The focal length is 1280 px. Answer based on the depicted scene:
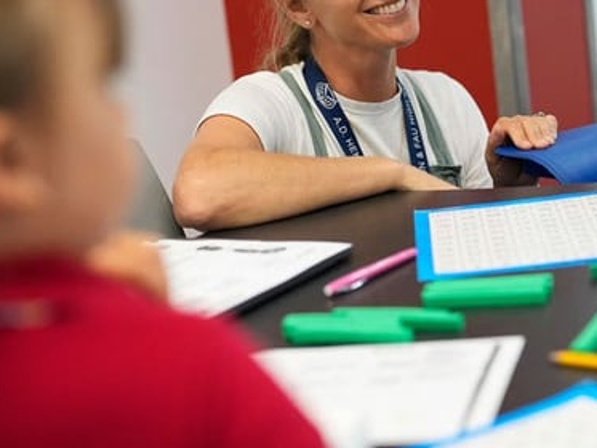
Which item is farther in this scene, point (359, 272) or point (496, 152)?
point (496, 152)

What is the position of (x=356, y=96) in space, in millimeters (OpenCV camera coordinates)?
(99, -218, 2180)

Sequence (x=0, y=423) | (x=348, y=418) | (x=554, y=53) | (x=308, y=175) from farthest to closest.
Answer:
(x=554, y=53)
(x=308, y=175)
(x=348, y=418)
(x=0, y=423)

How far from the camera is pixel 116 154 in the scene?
581 mm

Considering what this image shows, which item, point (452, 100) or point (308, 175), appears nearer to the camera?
point (308, 175)

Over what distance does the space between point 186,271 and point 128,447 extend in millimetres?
927

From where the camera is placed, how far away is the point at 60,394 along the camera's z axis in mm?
527

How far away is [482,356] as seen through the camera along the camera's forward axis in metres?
1.08

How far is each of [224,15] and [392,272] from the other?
259 cm

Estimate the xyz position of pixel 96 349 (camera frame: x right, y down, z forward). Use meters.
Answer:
(-0.08, 0.05, 0.54)

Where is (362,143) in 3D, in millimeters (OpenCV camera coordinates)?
(107, -135, 2138)

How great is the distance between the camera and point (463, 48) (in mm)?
3524

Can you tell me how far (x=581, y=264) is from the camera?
131cm

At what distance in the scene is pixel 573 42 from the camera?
338 centimetres

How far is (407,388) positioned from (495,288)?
239 millimetres

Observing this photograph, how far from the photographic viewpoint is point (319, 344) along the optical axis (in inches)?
46.7

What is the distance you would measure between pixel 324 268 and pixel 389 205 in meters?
0.32

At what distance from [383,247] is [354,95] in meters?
0.72

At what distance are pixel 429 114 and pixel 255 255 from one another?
0.84 meters

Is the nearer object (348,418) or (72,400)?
(72,400)

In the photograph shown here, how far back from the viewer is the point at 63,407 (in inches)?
20.7

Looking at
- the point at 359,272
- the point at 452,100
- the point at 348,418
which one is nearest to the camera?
the point at 348,418

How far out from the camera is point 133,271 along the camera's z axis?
0.72 m
